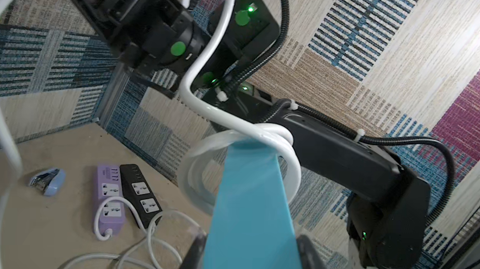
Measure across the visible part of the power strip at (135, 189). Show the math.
Actual size ≈ 14.7 cm
Edges: (122, 165), (152, 218)
Apparent size = √((152 - 122)² + (218 - 165)²) = 61 px
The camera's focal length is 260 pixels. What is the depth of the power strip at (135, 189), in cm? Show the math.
Distance from the camera = focal length · actual size / apparent size = 260 · 14.7 / 61 = 62.7 cm
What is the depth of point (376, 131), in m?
0.660
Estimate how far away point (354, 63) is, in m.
0.643
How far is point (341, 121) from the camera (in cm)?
67.1
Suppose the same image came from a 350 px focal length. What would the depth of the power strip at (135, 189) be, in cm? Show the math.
Distance from the camera = focal length · actual size / apparent size = 350 · 14.7 / 61 = 84.3 cm
